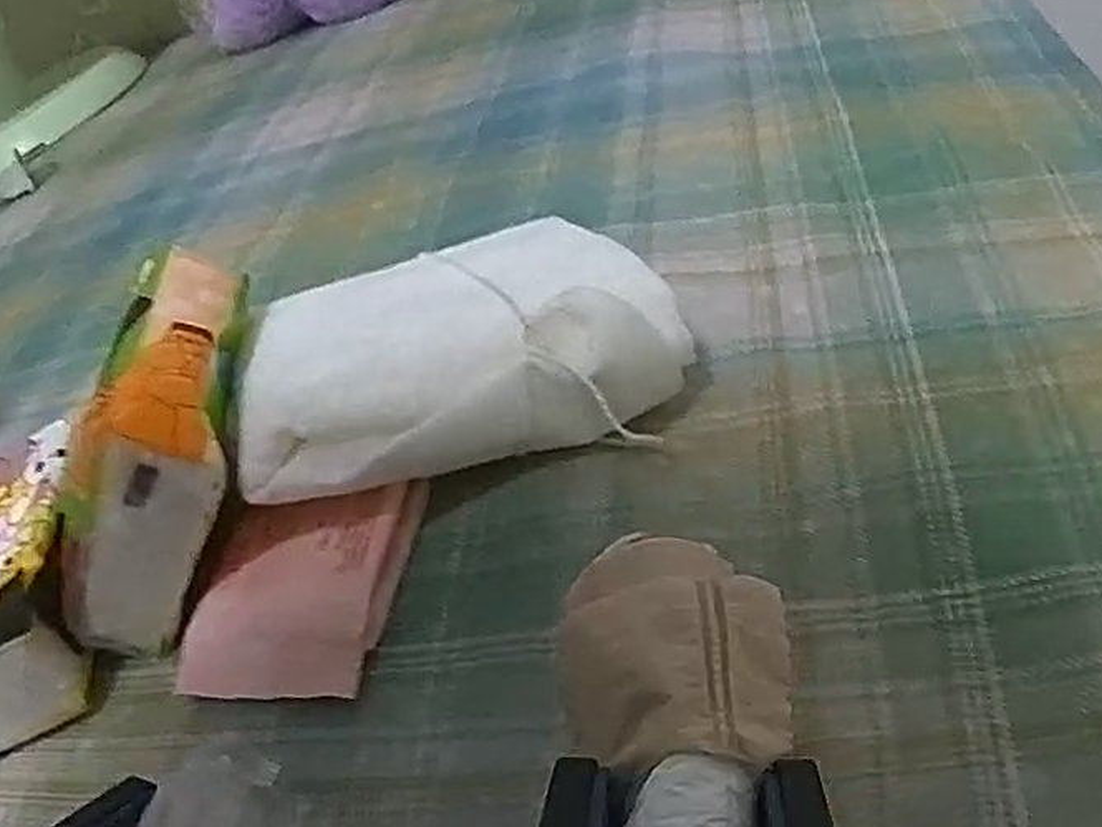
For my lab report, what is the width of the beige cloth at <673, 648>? Approx. 3.0 cm
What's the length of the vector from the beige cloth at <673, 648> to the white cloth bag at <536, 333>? Approx. 8.2 cm
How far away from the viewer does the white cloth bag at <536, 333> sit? Approx. 18.4 cm
